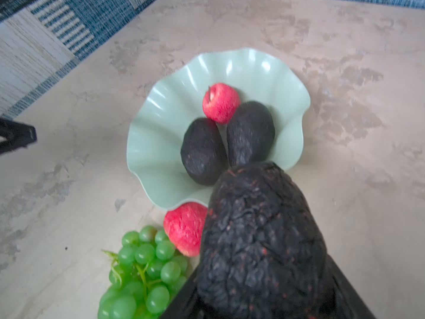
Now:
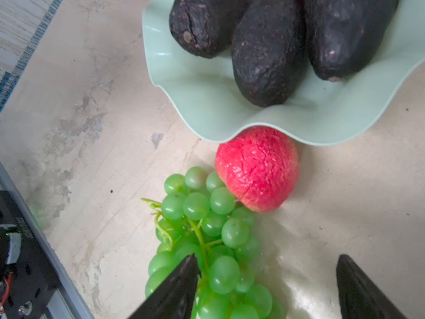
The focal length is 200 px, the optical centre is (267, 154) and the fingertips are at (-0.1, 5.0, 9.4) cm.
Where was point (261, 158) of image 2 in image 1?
[192, 219]
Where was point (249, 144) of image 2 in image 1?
[186, 211]
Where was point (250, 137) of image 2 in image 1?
[188, 206]
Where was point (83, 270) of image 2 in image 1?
out of view
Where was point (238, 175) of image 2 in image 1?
[177, 230]
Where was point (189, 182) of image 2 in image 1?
[142, 237]
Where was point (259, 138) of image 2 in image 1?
[193, 207]
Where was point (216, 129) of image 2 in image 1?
[168, 200]
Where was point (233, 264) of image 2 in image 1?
[165, 291]
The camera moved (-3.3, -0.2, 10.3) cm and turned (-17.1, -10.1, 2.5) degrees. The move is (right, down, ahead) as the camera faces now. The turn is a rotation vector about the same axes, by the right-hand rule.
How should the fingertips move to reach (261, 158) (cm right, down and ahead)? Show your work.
Same point in image 1: (192, 219)
Lens distortion: small
Corrected for the turn = (192, 219) rotated by (17.1, 10.1, -2.5) degrees = (234, 158)
Parallax in x = 234 - 261 = -27 px
Pixels from centre = 234 - 267 = -33 px
Depth = (focal length * move right - pixels from centre * move ahead) / parallax = (200 * (-3.3) - (-33) * 10.3) / (-27) = (-660 - (-339.9)) / (-27) = -320.1 / (-27) = 11.9 cm
Right of the camera = (x - centre x) * depth / focal length = (261 - 267) * 11.9 / 200 = -0.4 cm
Down from the camera = (y - centre y) * depth / focal length = (158 - 154) * 11.9 / 200 = 0.2 cm
Offset = (right, down, depth) - fingertips = (-0.4, 0.2, 11.9) - (-0.1, 5.0, 9.4) = (-0.3, -4.8, 2.5) cm
Between the fingers? no
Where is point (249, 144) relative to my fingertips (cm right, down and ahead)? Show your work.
Same point in image 1: (186, 211)
Lens distortion: small
Corrected for the turn = (186, 211) rotated by (17.1, 10.1, -2.5) degrees = (228, 151)
Parallax in x = 228 - 249 = -21 px
Pixels from centre = 228 - 267 = -39 px
Depth = (focal length * move right - pixels from centre * move ahead) / parallax = (200 * (-3.3) - (-39) * 10.3) / (-21) = (-660 - (-401.7)) / (-21) = -258.3 / (-21) = 12.3 cm
Right of the camera = (x - centre x) * depth / focal length = (249 - 267) * 12.3 / 200 = -1.1 cm
Down from the camera = (y - centre y) * depth / focal length = (144 - 154) * 12.3 / 200 = -0.6 cm
Offset = (right, down, depth) - fingertips = (-1.1, -0.6, 12.3) - (-0.1, 5.0, 9.4) = (-1.0, -5.6, 2.9) cm
Between the fingers? no
